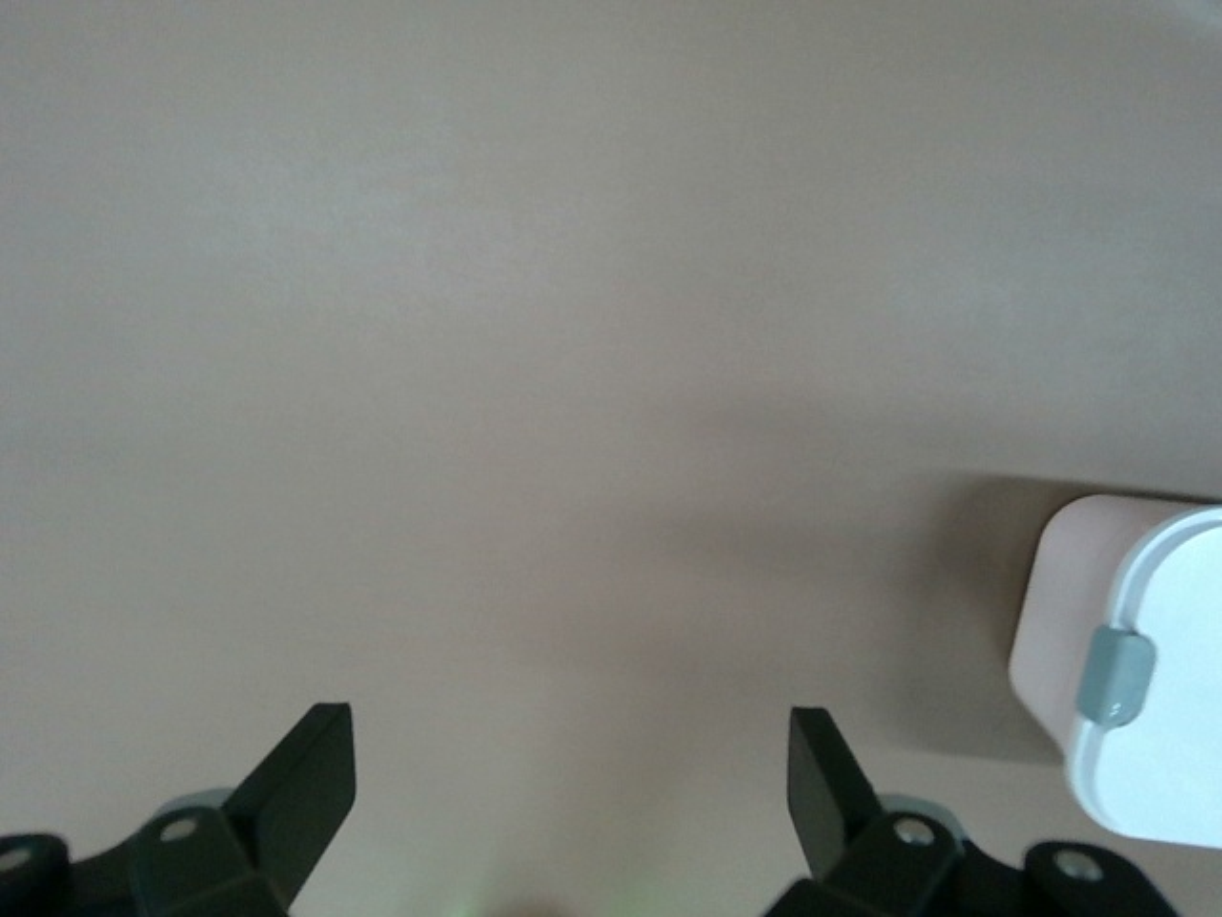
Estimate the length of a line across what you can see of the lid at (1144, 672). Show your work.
True size ≈ 20.4 cm
Opposite edges: (1144, 537), (1144, 837)
Size in the image = 837 − 537 = 300 px
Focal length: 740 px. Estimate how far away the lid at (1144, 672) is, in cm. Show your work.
Depth = focal length × true size / size in the image = 740 × 20.4 / 300 = 50.3 cm
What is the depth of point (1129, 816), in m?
0.489
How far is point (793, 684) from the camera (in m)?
0.642
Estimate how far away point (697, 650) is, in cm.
63.5
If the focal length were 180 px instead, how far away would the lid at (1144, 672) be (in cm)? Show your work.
Depth = focal length × true size / size in the image = 180 × 20.4 / 300 = 12.2 cm
